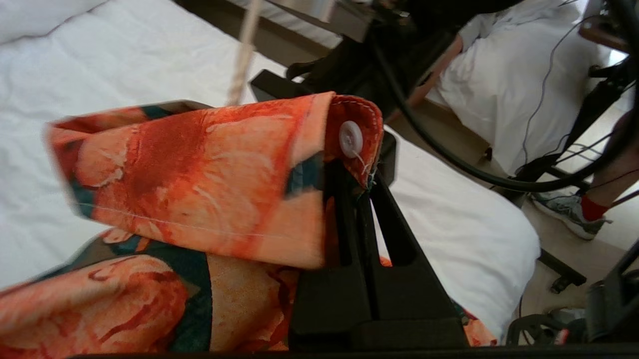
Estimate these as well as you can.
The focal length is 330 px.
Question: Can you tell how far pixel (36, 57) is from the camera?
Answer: 68.0 cm from the camera.

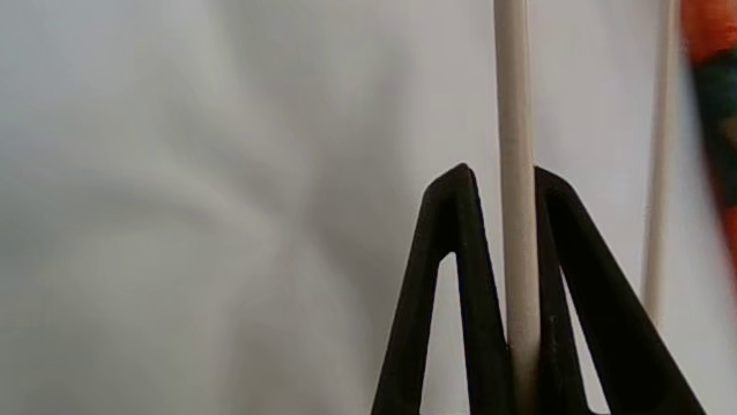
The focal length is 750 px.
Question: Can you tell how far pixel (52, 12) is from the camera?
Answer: 12.1 cm from the camera.

